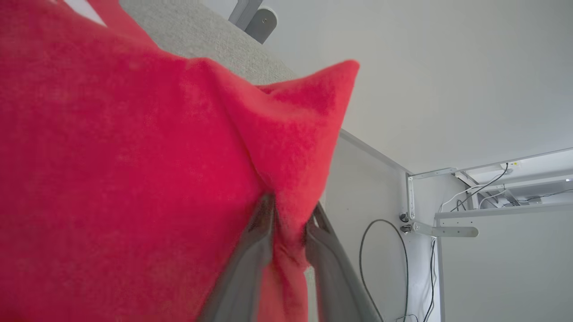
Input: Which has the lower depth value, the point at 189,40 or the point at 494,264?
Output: the point at 189,40
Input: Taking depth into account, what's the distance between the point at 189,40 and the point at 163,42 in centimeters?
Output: ~2.6 centimetres
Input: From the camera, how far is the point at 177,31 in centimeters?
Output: ~19.5 centimetres
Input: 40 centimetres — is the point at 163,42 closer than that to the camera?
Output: yep
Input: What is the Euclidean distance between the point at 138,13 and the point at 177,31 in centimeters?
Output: ~3.2 centimetres
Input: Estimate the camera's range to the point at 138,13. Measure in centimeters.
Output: ~17.6 centimetres
